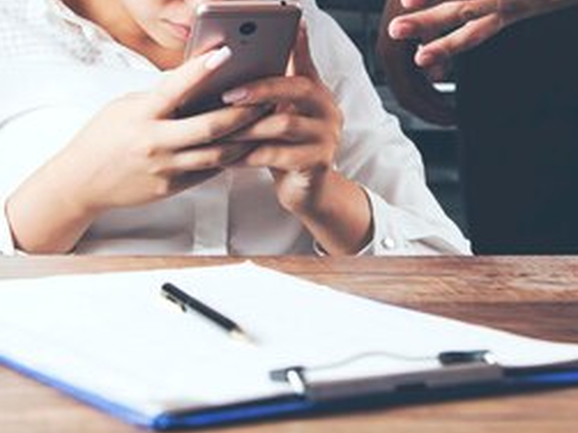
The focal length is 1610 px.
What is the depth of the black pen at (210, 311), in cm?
88.7
